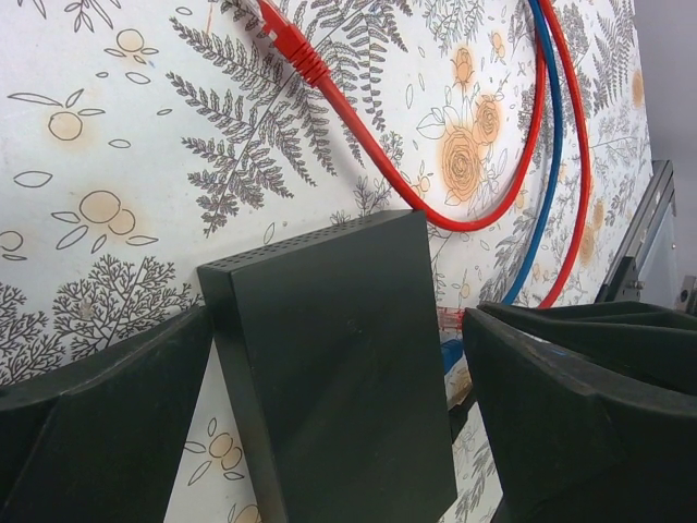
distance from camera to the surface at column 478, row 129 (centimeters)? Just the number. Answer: 26.3
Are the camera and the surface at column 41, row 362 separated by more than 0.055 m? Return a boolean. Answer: true
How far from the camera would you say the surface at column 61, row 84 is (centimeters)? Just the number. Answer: 12.0
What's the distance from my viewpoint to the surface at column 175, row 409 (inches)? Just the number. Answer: 4.7
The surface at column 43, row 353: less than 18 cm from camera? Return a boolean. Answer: true
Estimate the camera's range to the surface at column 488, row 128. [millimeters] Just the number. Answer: 270
